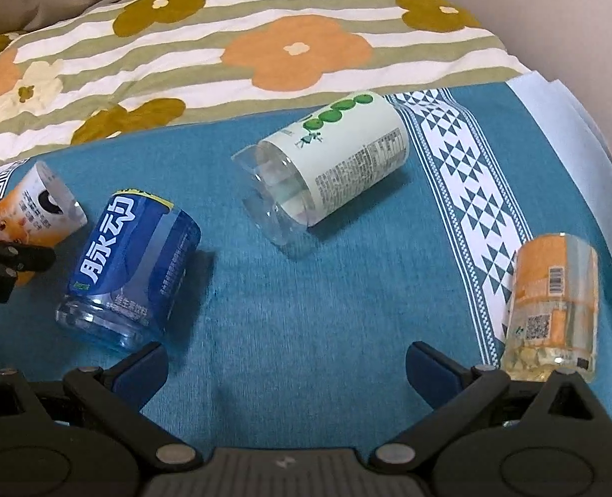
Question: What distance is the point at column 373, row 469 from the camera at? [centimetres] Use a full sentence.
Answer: Looking through the camera, the point at column 373, row 469 is about 5.4 cm away.

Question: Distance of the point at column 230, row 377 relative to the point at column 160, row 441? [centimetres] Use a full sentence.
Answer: The estimated distance from the point at column 230, row 377 to the point at column 160, row 441 is 15.0 cm.

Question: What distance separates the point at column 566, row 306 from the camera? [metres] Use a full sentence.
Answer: The range from the camera to the point at column 566, row 306 is 0.159 m.

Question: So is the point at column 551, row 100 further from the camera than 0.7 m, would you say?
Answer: Nope

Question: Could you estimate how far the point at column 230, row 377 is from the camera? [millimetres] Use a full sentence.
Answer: The camera sees the point at column 230, row 377 at a depth of 203 mm.

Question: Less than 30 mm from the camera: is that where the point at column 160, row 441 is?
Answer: Nope

